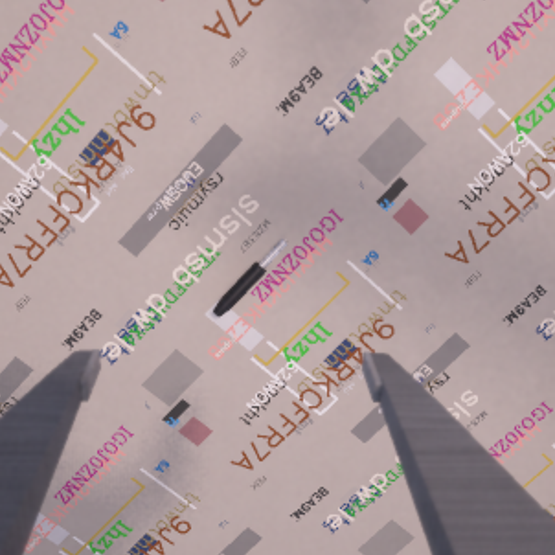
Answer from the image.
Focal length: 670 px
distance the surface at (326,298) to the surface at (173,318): 3 in
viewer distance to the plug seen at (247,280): 13 in
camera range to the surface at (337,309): 14 in
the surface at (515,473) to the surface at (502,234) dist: 6 in
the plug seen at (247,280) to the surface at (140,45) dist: 5 in
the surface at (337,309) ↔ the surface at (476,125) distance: 4 in
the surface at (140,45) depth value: 12 in
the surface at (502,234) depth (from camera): 13 in
